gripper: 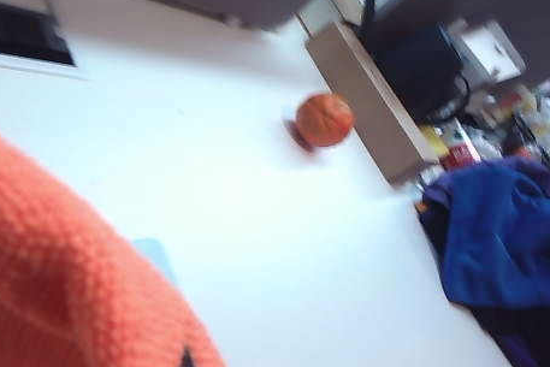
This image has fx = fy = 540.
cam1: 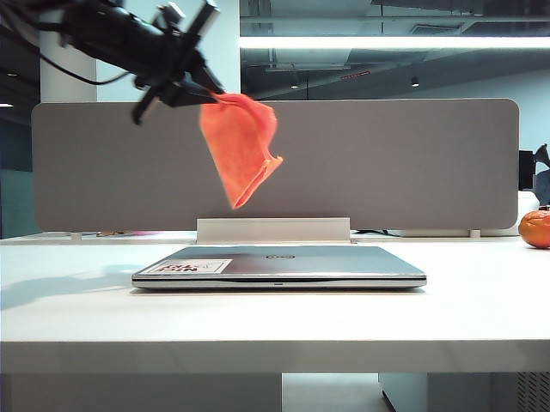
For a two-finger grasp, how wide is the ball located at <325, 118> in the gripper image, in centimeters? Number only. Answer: 7.6
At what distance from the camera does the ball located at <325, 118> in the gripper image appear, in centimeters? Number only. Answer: 71.2
